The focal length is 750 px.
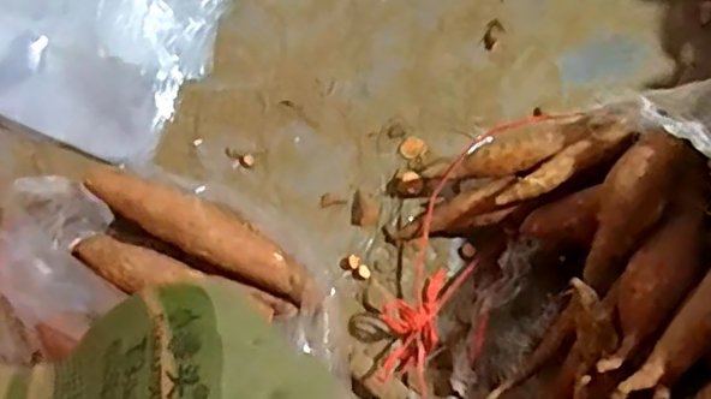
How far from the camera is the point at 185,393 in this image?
0.248m

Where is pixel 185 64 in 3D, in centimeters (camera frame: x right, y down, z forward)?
(-13.4, -10.7, 58.9)

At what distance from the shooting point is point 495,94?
61.1cm

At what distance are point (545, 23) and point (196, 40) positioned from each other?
0.294 metres

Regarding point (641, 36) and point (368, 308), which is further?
point (641, 36)

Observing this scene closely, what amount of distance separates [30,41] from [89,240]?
18.4 cm

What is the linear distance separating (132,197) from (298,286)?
0.125m

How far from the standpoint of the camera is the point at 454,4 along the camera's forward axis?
0.640m

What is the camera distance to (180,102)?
58.3 centimetres

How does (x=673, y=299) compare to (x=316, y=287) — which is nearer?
(x=673, y=299)

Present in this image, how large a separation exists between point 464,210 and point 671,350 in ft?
0.583

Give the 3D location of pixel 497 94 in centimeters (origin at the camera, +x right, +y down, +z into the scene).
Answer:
(11.7, -8.6, 61.1)

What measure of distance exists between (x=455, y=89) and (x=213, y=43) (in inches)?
7.88

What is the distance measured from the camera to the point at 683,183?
46.1 centimetres

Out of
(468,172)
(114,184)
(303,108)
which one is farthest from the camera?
(303,108)

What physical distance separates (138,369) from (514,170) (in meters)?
0.342

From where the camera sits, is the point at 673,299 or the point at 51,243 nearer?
the point at 673,299

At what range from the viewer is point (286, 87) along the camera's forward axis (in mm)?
603

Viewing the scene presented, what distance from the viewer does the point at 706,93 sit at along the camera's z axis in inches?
18.87

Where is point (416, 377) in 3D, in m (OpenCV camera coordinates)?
(0.042, 0.124, 0.520)

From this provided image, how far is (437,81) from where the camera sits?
0.613 metres

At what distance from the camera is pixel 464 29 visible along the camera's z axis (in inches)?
24.88

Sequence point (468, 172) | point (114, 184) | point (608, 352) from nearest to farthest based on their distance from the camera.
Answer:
point (608, 352) < point (114, 184) < point (468, 172)
